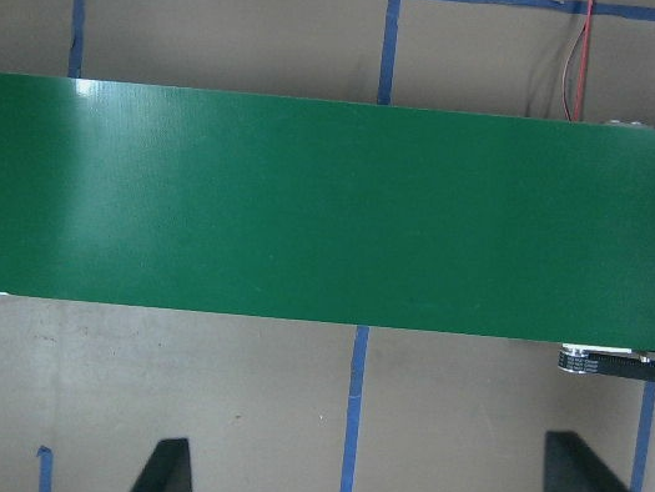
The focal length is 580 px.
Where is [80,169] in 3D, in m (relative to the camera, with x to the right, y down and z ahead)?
(-0.165, -0.051, 0.385)

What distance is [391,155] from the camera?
38.2cm

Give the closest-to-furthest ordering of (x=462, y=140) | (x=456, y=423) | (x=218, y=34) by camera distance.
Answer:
1. (x=462, y=140)
2. (x=218, y=34)
3. (x=456, y=423)

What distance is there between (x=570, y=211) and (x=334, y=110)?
17.0cm

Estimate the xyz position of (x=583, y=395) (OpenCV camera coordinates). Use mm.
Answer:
(207, 121, 473)

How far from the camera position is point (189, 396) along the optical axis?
47.0 centimetres

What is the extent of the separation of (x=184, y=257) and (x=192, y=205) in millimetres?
36

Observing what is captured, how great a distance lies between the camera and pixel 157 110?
381 mm

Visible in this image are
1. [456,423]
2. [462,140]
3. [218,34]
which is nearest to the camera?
[462,140]

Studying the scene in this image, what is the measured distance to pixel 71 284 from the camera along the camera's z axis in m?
0.392

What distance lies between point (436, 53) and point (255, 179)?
0.588 ft

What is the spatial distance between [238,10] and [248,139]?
0.416ft

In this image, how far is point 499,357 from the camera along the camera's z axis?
0.469m

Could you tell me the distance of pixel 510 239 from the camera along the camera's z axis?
388mm

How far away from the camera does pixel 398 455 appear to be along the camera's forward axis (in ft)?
1.562

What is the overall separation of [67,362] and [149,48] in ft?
0.846

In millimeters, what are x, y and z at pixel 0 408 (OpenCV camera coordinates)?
(-265, 132, 469)

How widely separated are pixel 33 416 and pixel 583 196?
17.74 inches

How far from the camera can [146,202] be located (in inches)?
15.26

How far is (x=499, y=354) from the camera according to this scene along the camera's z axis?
469 millimetres

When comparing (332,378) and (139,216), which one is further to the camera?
(332,378)

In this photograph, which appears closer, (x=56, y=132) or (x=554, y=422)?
(x=56, y=132)

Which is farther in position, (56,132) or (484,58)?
(484,58)
